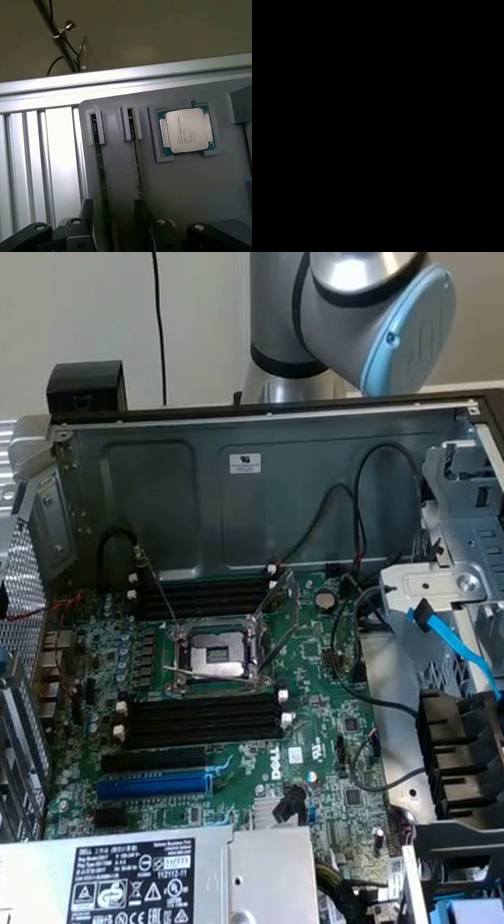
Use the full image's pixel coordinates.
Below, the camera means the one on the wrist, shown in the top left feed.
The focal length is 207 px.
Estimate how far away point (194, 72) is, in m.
0.23
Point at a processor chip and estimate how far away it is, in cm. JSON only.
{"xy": [188, 131], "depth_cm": 20.3}
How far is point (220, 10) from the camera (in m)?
1.11
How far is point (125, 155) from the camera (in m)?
0.22
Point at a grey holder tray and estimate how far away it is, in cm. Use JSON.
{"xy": [193, 188], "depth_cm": 21.2}
